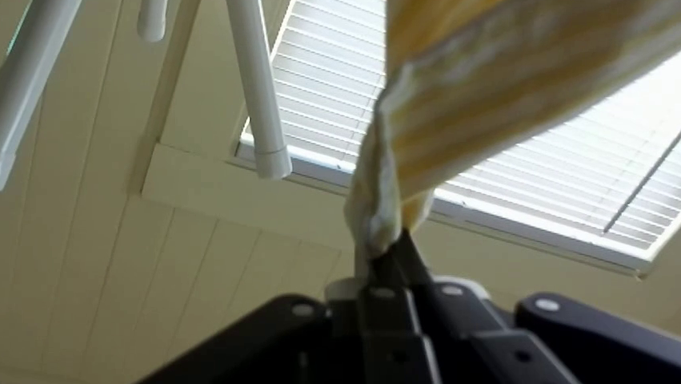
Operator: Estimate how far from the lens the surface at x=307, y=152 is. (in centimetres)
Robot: 110.2
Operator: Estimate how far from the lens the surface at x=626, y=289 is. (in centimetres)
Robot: 138.5
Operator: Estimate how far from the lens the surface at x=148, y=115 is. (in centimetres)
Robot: 100.3
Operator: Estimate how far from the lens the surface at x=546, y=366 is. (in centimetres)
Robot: 9.8
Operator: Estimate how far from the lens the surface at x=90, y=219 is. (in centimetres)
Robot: 110.3
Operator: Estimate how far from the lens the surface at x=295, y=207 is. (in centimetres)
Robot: 114.4
